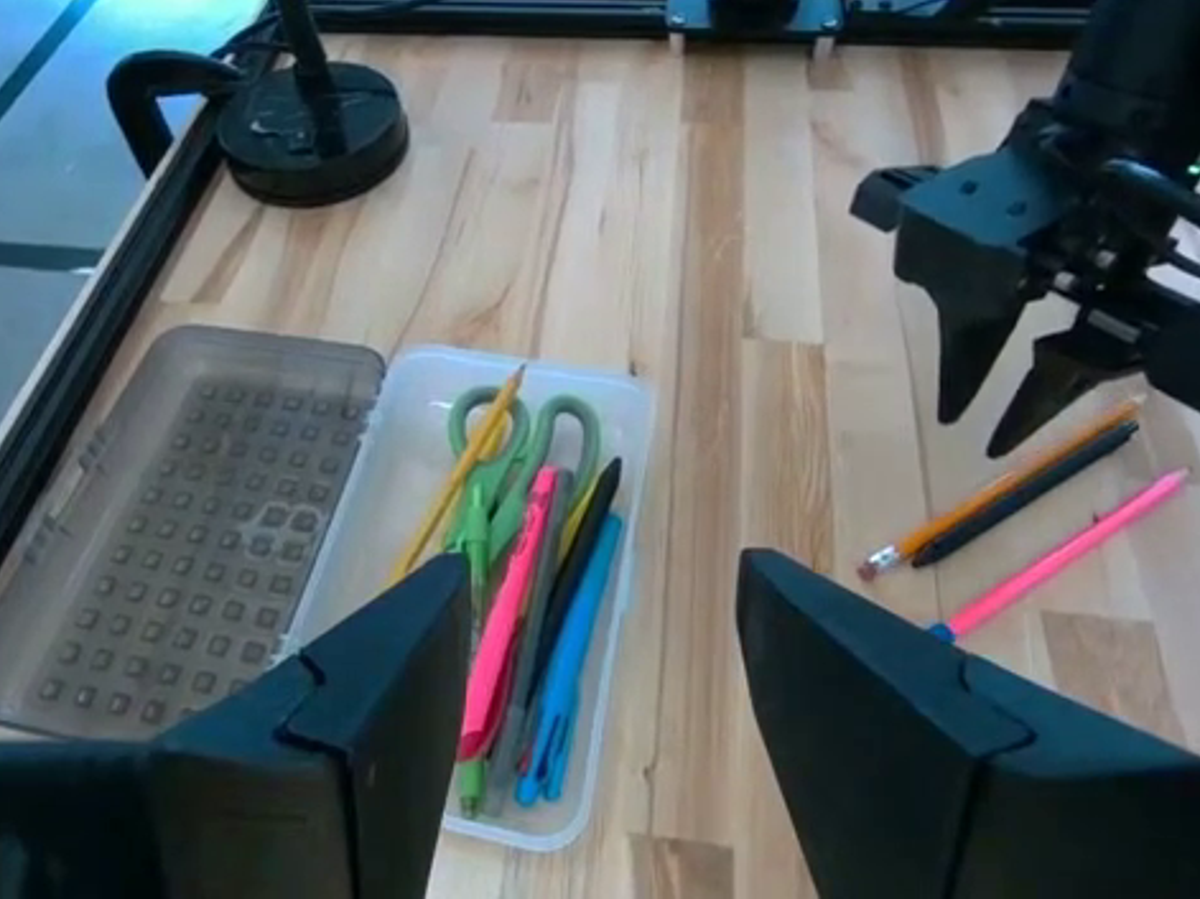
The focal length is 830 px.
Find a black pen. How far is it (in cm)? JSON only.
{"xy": [1107, 441], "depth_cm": 40.5}
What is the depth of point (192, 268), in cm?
51.8
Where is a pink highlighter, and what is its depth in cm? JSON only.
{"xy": [490, 668], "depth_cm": 32.6}
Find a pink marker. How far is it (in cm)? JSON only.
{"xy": [1000, 597], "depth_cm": 36.3}
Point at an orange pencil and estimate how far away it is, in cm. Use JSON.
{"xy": [1005, 482], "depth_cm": 39.8}
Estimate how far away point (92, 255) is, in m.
1.78
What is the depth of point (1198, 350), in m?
0.27
